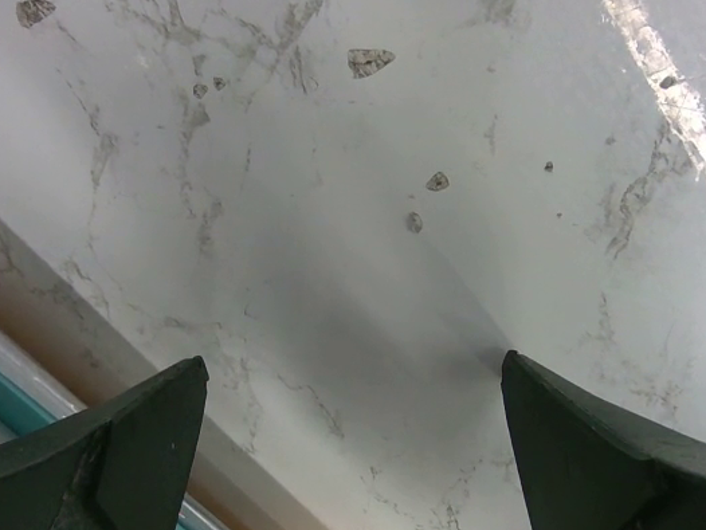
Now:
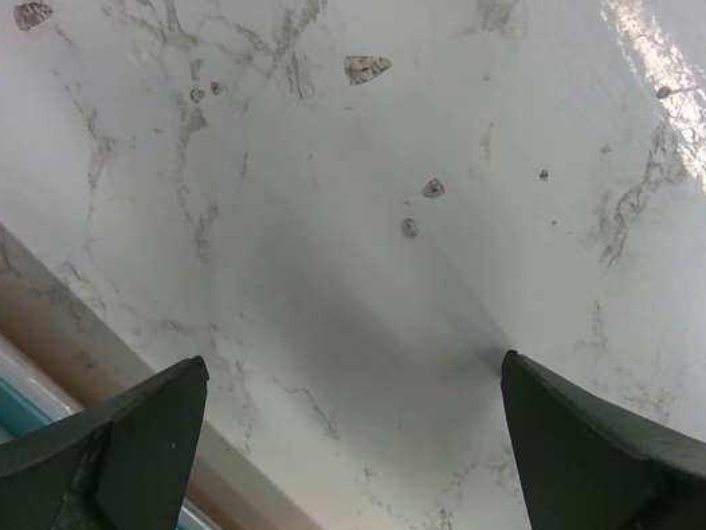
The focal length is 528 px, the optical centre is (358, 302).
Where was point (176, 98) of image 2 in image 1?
[179, 94]
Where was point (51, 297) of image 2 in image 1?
[54, 296]
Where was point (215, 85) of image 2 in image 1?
[218, 80]
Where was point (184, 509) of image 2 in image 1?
[190, 508]
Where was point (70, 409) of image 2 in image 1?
[74, 408]
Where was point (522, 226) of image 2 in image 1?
[527, 218]
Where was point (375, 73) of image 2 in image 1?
[378, 66]
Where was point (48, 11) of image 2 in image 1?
[51, 7]
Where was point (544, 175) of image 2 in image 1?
[549, 167]
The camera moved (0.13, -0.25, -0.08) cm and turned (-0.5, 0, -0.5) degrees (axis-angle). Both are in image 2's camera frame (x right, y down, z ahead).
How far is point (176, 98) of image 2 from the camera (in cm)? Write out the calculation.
In image 1: (179, 94)
Lens distortion: small
With the camera's turn undone = (179, 94) rotated by (0.5, 0, 0.5) degrees = (180, 87)
Shift in y = 87 - 98 = -11 px
Pixels from centre = 87 - 302 = -215 px
Depth = (focal length * move down - pixels from centre * move ahead) / shift = (528 * (-0.25) - (-215) * (-0.08)) / (-11) = (-132 - 17.2) / (-11) = -149.2 / (-11) = 13.6 cm
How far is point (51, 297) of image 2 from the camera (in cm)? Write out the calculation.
In image 1: (54, 296)
Lens distortion: small
With the camera's turn undone = (54, 296) rotated by (0.5, 0, 0.5) degrees = (54, 289)
Shift in y = 289 - 297 = -8 px, too small to triangulate
Estimated depth: about 16.3 cm
